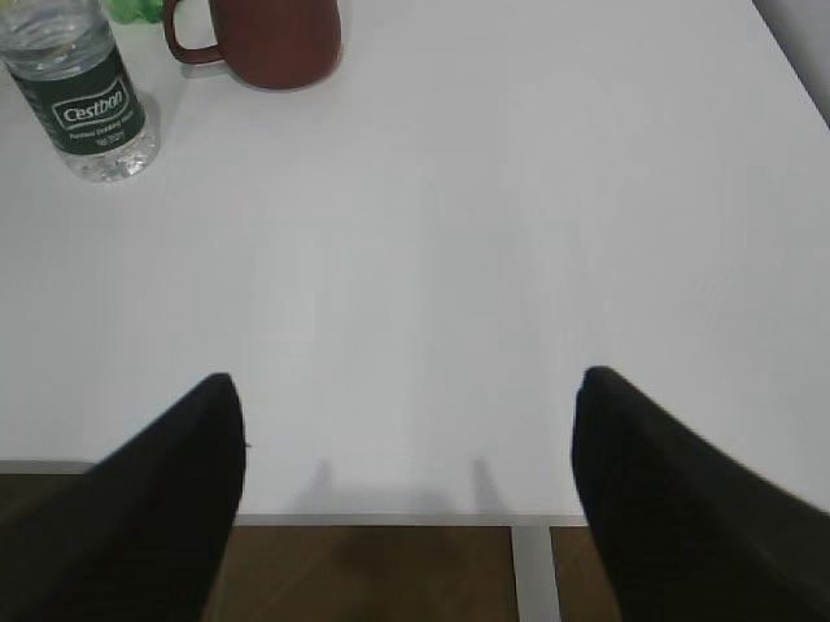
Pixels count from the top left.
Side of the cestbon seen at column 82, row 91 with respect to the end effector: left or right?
Left
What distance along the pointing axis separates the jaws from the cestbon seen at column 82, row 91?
Approximately 275 mm
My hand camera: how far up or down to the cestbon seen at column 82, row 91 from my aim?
Up by 25 mm
